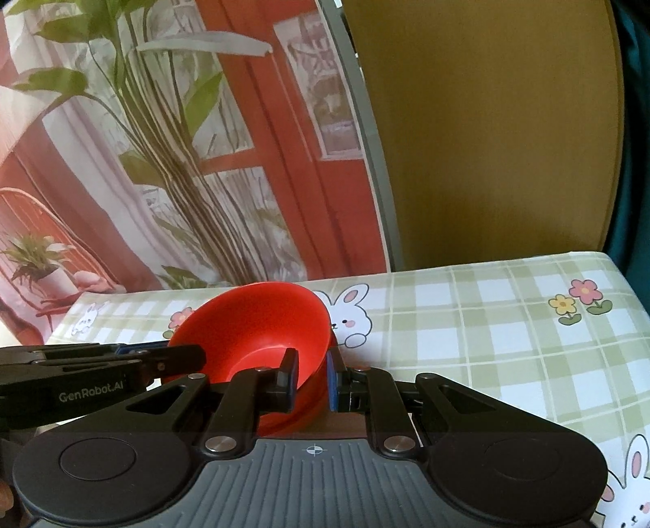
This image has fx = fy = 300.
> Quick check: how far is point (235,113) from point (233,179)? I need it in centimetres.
Around 7.8cm, point to point.
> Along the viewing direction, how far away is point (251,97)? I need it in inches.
It's 10.1in away.
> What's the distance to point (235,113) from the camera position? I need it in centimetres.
Depth: 27.1cm.
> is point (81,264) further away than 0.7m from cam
no
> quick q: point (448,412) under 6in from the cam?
yes
